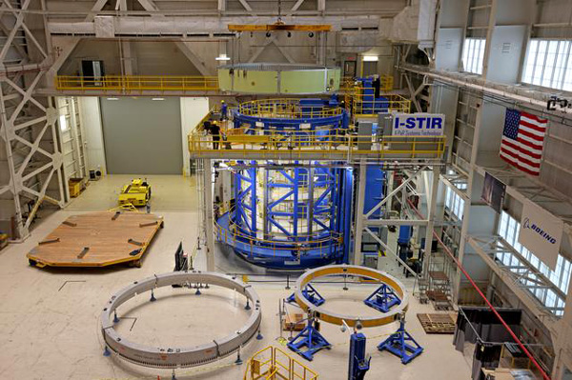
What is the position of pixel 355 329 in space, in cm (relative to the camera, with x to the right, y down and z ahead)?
(194, 390, 1347)

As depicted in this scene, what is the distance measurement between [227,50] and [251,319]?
17.0 metres

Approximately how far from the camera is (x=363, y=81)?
22.1 meters

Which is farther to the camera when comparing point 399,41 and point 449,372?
point 399,41

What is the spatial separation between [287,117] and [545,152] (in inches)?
397

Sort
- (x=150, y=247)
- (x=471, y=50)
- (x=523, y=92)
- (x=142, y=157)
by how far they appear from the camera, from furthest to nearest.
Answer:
(x=142, y=157), (x=150, y=247), (x=471, y=50), (x=523, y=92)

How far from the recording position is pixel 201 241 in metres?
22.8

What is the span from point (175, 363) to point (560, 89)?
13.2 meters

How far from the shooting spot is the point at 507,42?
15.0 metres

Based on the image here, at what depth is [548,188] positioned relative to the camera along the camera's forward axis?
13.9m

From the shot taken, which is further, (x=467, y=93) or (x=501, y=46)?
(x=467, y=93)

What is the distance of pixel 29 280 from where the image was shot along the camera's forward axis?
1912cm

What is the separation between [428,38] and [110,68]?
63.4 feet

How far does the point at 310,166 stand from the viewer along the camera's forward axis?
1823 cm

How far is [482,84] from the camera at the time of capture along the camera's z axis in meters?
15.3

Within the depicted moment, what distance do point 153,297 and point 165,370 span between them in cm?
416

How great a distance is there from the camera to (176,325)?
16.1 metres

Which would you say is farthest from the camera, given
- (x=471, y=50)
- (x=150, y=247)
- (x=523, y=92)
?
(x=150, y=247)

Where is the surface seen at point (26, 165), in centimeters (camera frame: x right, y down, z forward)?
(-1291, -123, 2388)

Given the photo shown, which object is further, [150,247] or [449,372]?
[150,247]

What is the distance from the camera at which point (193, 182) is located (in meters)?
31.8

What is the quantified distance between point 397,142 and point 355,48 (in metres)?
10.4

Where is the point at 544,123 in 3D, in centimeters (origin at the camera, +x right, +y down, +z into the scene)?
(688, -177, 1278)
